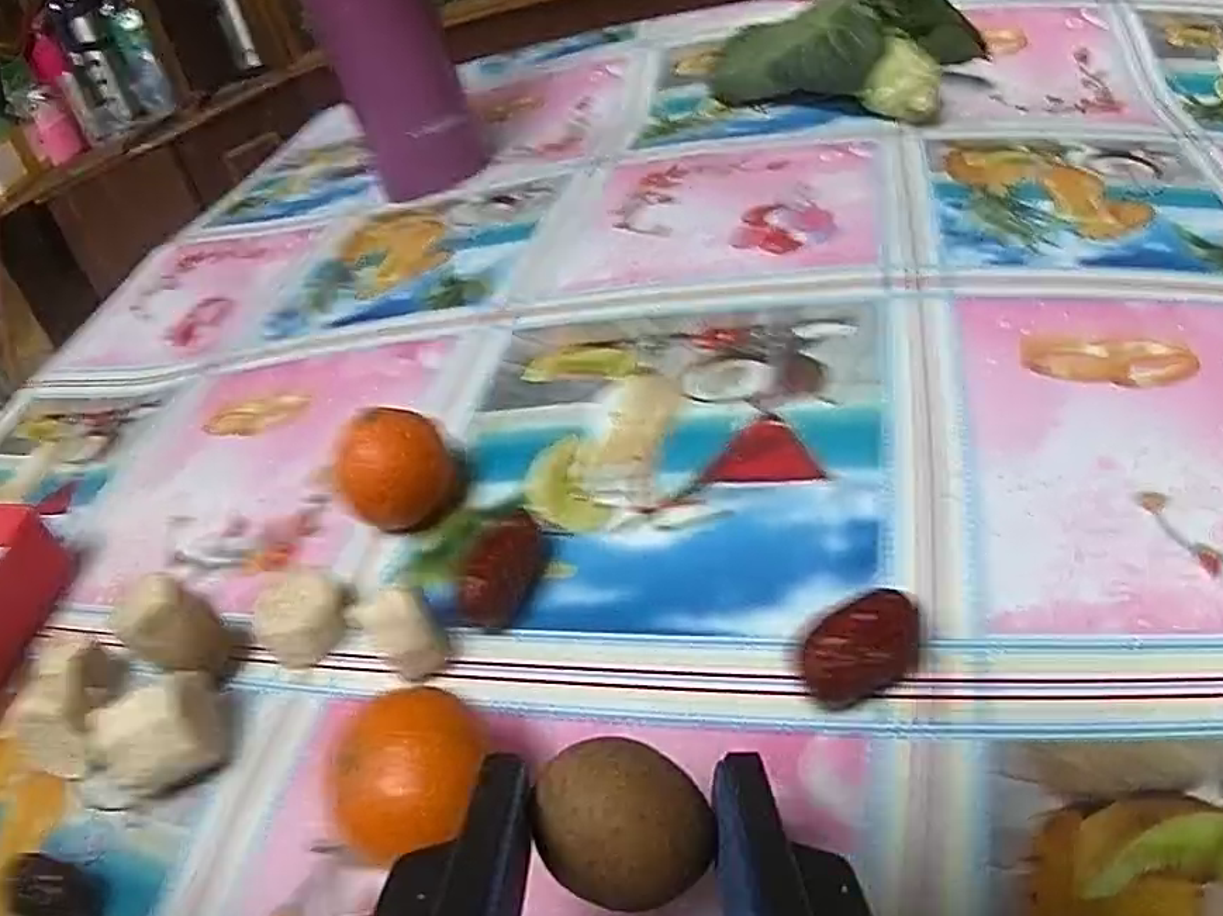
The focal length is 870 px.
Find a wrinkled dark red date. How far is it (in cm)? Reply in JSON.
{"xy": [863, 643], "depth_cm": 15.4}
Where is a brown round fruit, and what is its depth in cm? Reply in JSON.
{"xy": [621, 828], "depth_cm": 11.1}
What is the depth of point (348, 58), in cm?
37.6
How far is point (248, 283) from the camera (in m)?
0.41
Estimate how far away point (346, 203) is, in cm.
46.3
